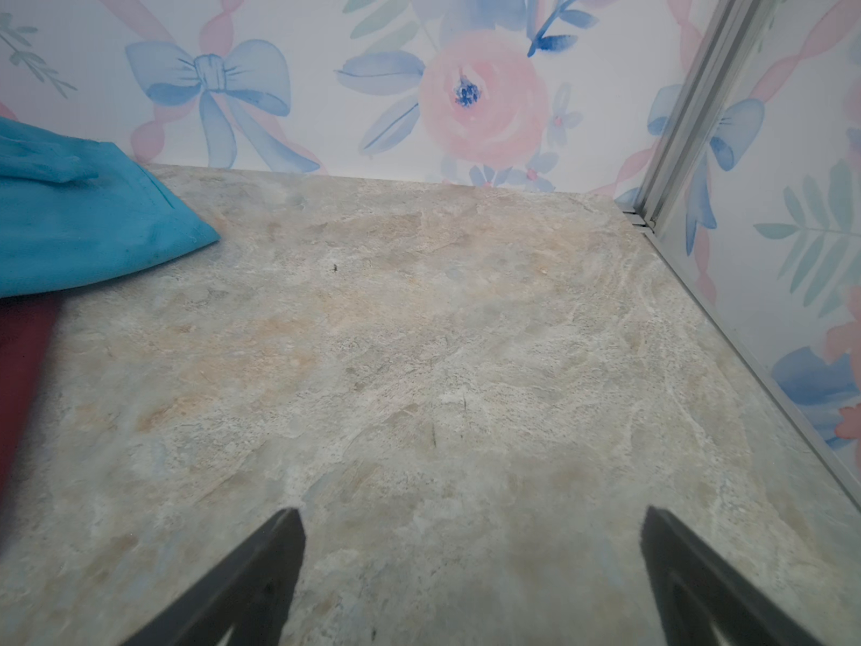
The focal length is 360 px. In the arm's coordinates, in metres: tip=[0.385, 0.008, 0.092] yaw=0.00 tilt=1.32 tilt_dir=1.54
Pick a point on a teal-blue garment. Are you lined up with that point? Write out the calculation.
Teal-blue garment: at (86, 220)
Spot straight below the gripper: (445, 613)
Gap right in the picture ~ -0.280 m
Gap up in the picture ~ 0.216 m
Picture right, in the arm's axes = (cos(yaw), sin(yaw)) = (cos(0.00), sin(0.00)) = (1.000, 0.000)
Picture up, in the arm's axes = (-sin(yaw), cos(yaw)) = (0.000, 1.000)
Move = gap right * picture right + gap up * picture up = -0.280 * (1.000, 0.000) + 0.216 * (0.000, 1.000) = (-0.280, 0.216) m
Goal = tip + move = (0.385, 0.008) + (-0.280, 0.216) = (0.105, 0.224) m
Distance to move = sqrt((-0.280)**2 + 0.216**2) = 0.354 m
Lined up (within 0.02 m)? 0.354 >= 0.02, so no
